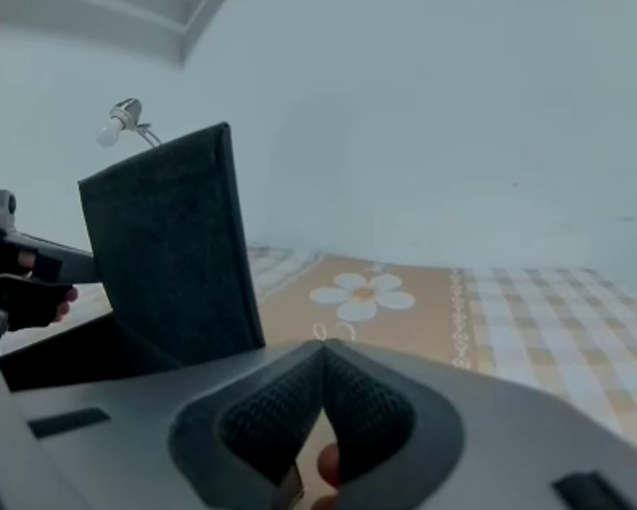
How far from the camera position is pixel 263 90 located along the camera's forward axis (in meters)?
0.573

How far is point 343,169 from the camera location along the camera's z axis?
54.3 centimetres

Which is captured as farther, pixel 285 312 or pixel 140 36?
pixel 140 36

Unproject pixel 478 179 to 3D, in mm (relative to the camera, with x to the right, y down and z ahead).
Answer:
(327, -147, 423)

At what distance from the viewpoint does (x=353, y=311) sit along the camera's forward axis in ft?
1.194

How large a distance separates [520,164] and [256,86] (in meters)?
0.691

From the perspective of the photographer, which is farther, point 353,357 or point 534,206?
point 534,206

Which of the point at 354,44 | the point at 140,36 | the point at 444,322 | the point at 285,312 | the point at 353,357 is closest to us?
the point at 353,357

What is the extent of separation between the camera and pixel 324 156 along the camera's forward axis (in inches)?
21.81

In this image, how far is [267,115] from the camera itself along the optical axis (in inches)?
23.13

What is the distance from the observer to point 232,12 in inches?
21.08

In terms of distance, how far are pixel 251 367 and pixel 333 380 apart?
3.6cm

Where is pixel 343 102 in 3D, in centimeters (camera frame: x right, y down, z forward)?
(5.8, -35.4, 49.3)

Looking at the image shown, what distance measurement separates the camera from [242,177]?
0.684 meters

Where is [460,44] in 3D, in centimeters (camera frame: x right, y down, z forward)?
(29.9, -42.9, 34.5)

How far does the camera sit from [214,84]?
2.103ft

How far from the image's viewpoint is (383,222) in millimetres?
539

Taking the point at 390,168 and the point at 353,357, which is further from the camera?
the point at 390,168

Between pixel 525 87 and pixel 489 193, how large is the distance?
0.236 m

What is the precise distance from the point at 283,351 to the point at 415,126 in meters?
0.512

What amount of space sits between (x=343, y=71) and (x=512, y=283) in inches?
22.82

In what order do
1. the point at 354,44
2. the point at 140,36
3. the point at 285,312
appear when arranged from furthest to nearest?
the point at 140,36 → the point at 354,44 → the point at 285,312

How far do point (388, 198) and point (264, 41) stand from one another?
57.3 cm
